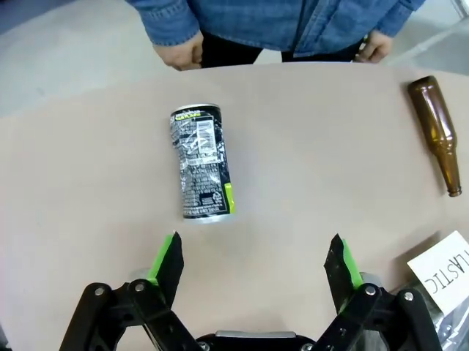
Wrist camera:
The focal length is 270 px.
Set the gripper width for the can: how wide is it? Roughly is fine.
~4 cm.
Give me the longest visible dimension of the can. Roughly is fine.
~11 cm.
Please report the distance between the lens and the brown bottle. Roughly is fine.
~31 cm.
